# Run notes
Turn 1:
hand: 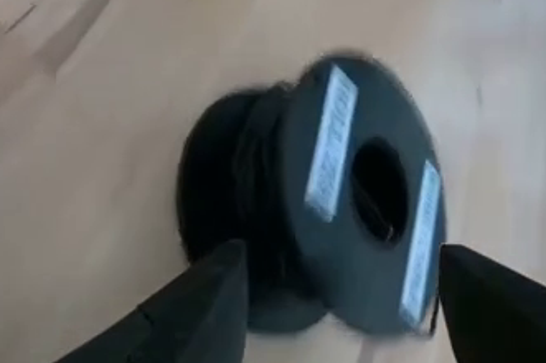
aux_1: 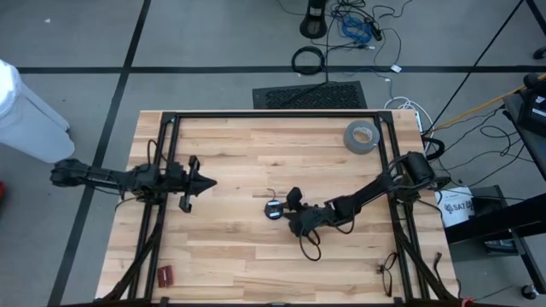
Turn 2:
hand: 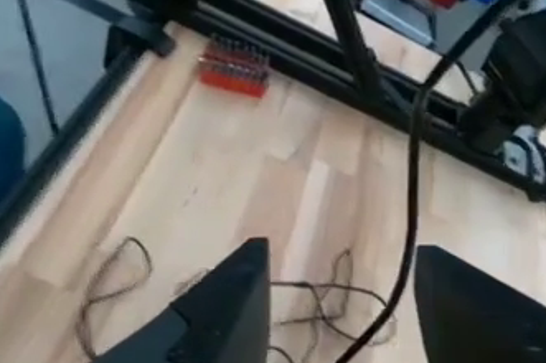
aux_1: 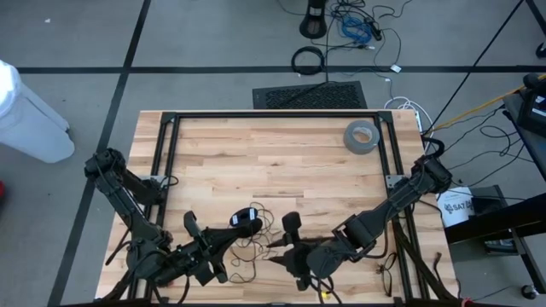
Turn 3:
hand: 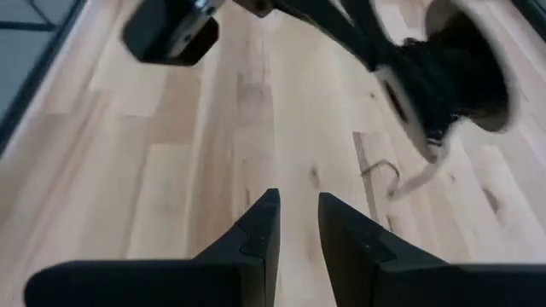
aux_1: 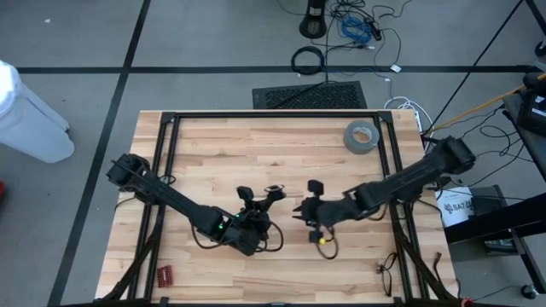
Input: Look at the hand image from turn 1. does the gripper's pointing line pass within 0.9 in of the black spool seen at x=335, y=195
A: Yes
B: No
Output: A
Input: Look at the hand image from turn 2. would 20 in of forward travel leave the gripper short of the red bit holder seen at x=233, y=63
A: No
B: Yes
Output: A
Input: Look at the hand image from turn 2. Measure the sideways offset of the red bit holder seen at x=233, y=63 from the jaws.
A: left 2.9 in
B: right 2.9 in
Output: A
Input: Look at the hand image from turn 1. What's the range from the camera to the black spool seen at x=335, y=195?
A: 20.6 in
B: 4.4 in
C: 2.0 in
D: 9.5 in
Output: B
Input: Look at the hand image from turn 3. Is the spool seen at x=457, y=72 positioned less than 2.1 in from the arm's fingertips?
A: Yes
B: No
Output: B
